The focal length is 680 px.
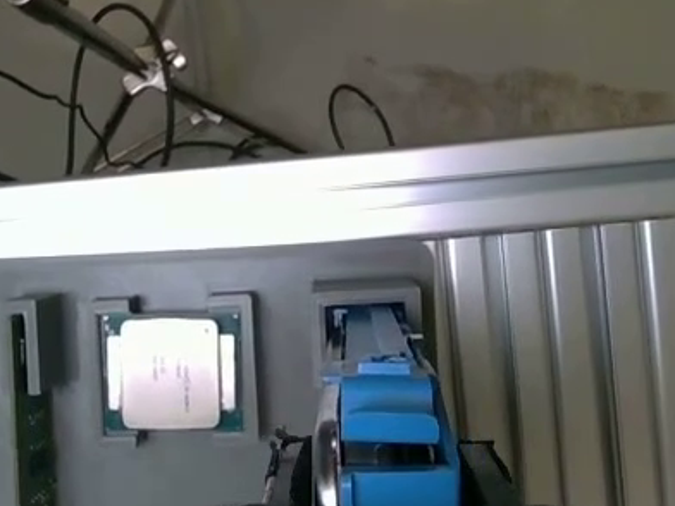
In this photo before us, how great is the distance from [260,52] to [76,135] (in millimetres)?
342

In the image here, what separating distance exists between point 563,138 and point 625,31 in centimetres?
97.7

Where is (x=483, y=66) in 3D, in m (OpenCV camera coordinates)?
(0.244, -0.314, 1.122)

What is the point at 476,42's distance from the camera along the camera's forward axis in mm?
1121

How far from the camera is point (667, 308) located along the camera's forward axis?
28.1 cm

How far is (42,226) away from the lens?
0.282 m

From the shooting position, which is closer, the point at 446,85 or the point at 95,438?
the point at 95,438

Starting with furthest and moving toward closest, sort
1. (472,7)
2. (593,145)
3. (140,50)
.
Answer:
(472,7) > (140,50) > (593,145)

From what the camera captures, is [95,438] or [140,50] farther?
[140,50]

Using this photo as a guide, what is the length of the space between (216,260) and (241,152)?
808mm

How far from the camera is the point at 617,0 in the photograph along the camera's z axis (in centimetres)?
111.2

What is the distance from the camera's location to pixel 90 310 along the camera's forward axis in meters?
0.277

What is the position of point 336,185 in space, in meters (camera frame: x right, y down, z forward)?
(0.000, -0.028, 0.279)

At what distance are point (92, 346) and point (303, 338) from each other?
0.086 meters

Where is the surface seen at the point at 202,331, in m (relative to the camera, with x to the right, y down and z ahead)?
(-0.052, 0.030, 0.263)

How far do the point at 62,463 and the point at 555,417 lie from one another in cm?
20.3

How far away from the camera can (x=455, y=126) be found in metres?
1.126

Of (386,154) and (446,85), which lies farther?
(446,85)

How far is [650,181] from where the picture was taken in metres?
0.278

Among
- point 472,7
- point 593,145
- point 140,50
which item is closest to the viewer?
point 593,145

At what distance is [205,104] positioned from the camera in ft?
2.981

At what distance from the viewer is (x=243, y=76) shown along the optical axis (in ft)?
3.701

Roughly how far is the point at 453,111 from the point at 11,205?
933 millimetres
